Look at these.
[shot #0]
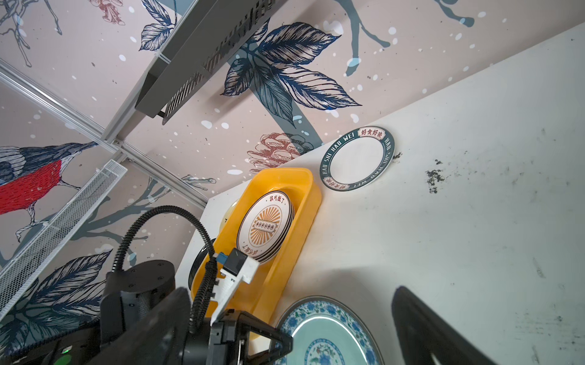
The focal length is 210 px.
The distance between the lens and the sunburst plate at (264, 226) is 52 centimeters.
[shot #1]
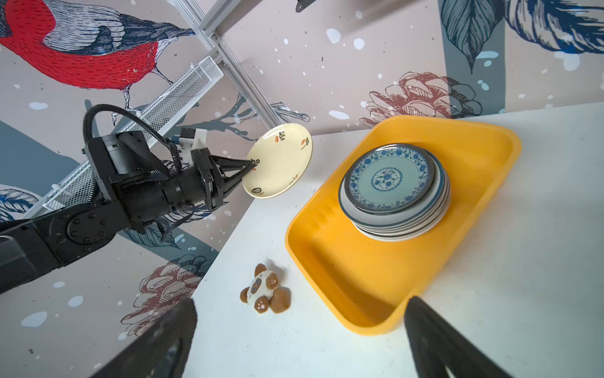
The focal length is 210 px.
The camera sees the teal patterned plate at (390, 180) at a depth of 39 centimeters.
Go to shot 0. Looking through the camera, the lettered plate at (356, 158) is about 49 centimeters away.
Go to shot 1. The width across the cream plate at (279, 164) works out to 15 centimeters.
